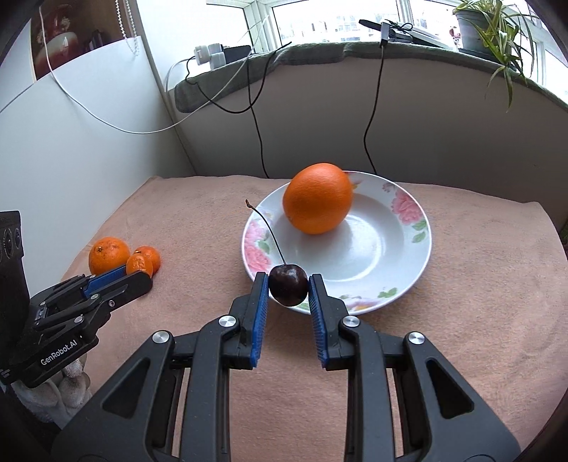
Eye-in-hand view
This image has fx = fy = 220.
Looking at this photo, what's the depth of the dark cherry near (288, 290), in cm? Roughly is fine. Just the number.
11
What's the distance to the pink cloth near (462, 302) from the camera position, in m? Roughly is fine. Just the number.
0.14
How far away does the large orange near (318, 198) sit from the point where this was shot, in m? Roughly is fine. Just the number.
0.19
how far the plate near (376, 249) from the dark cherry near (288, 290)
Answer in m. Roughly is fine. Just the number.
0.12
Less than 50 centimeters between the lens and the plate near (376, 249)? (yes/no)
Yes
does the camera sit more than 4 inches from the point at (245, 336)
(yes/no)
No
